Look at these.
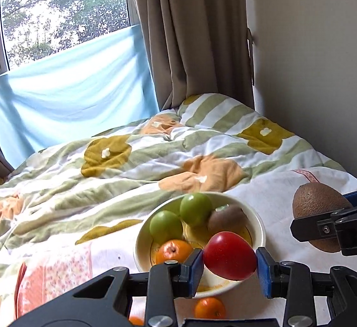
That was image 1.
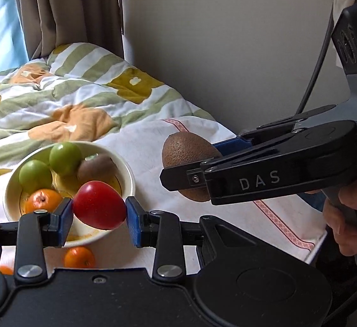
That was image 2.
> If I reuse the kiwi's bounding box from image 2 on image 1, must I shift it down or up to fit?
down
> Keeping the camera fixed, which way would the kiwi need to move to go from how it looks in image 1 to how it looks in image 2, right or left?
left
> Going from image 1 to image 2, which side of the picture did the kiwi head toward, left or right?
left
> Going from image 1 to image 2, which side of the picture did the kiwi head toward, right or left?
left
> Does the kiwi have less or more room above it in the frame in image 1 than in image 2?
more
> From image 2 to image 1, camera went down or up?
up
